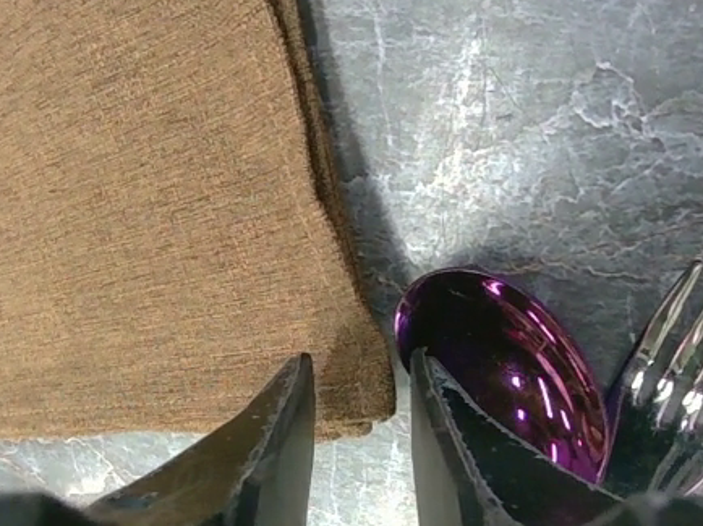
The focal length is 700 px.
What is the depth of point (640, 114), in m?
0.122
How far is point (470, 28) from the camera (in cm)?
13.0
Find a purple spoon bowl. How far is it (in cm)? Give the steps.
Location: (475, 321)
Edges: (406, 290), (608, 422)
Size in the image = sqrt((608 - 406)^2 + (422 - 290)^2) = 241 px
Physical size ≈ 4.7 cm
Depth = focal length * physical size / size in the image = 700 * 4.7 / 241 = 13.7 cm
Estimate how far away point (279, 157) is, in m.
0.155
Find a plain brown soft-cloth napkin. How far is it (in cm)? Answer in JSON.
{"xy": [2, 78], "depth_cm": 19.0}
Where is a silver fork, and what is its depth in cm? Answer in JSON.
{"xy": [674, 428], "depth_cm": 13.4}
